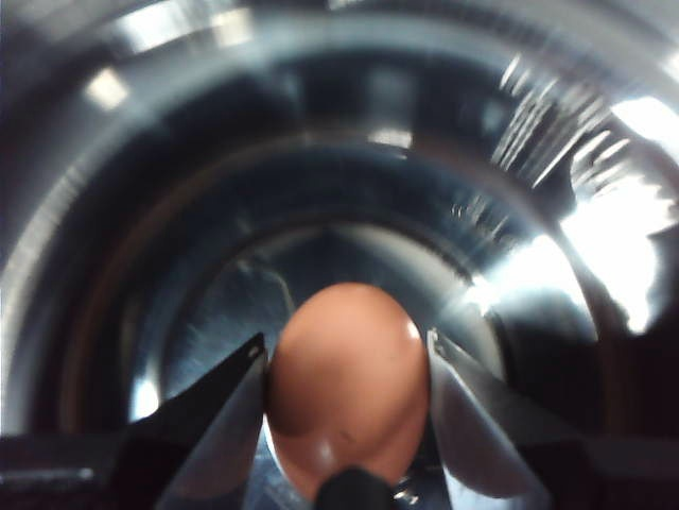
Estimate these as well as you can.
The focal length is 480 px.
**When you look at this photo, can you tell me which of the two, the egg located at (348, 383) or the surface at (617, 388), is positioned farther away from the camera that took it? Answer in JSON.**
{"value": "surface at (617, 388)"}

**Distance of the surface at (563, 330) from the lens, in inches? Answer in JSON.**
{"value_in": 6.3}

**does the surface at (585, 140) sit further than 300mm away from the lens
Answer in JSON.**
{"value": false}

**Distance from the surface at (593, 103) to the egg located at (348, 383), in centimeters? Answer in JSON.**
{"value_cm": 9.4}

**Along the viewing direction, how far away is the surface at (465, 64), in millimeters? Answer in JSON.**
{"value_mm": 135}

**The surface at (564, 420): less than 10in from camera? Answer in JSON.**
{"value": true}

